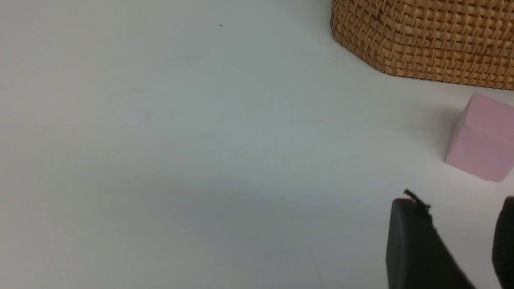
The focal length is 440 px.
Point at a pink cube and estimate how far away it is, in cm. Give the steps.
Location: (489, 136)
Endpoints: (475, 175), (502, 103)
Apparent size = √((502 - 475)² + (175 - 103)²) = 77 px
Actual size ≈ 4.6 cm
Depth = focal length · actual size / apparent size = 440 · 4.6 / 77 = 26.3 cm
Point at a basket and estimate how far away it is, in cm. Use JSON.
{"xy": [465, 10], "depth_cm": 28.5}
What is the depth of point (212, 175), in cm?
24.3
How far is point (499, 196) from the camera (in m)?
0.261
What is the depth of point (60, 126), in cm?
25.2
